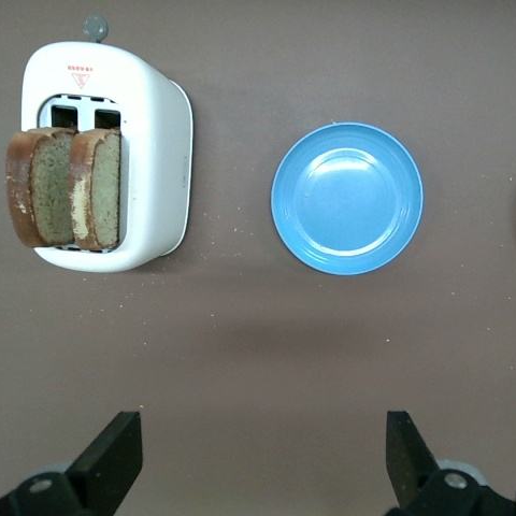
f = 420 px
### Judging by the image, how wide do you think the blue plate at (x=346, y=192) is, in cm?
I'd say 19.8 cm.

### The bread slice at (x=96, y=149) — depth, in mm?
Maybe 341 mm.

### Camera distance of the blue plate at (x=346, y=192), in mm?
Around 560 mm.

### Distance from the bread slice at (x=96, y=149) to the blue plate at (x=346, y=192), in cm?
Around 32.1 cm.

